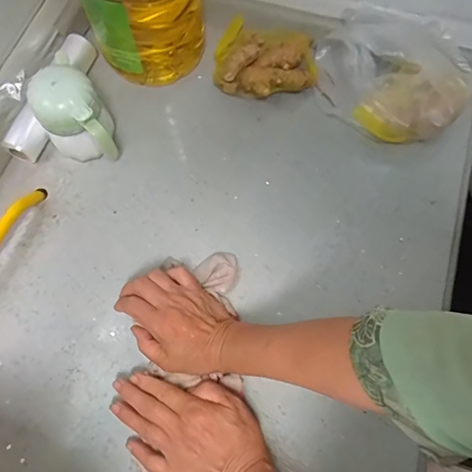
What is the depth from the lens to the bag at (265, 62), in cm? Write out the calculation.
Edges: (214, 57), (313, 57)
Physical size across the view ~ 14.6 cm
Size in the image = 313 - 214 = 99 px
Focal length ~ 410 px
Distance from the camera = focal length * physical size / size in the image = 410 * 14.6 / 99 = 60.5 cm
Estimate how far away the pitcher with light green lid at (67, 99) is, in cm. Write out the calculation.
Edges: (47, 65), (113, 161)
Physical size across the view ~ 15.1 cm
Size in the image = sqrt((113 - 47)**2 + (161 - 65)**2) = 116 px
Distance from the camera = focal length * physical size / size in the image = 410 * 15.1 / 116 = 53.4 cm
